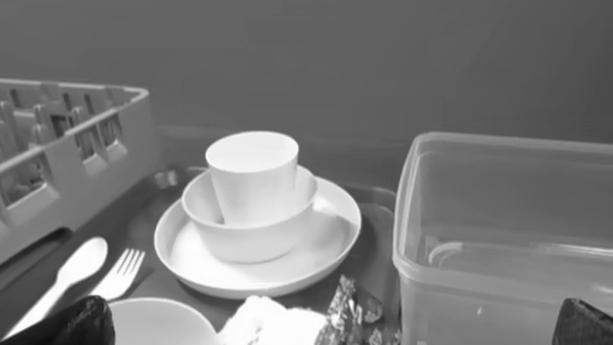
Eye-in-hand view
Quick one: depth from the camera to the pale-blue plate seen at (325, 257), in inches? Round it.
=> 16 inches
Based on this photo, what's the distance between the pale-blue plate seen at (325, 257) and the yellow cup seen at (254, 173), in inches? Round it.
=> 4 inches
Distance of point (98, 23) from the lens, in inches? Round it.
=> 26 inches
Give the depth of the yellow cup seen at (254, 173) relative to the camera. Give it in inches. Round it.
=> 14 inches
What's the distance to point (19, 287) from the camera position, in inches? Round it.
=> 15 inches
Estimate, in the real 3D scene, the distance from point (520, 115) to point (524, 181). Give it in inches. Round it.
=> 9 inches
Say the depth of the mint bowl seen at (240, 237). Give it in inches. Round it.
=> 15 inches
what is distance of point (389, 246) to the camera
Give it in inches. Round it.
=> 16 inches
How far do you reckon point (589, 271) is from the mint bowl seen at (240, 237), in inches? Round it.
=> 11 inches
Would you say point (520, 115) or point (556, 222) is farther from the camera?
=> Point (520, 115)
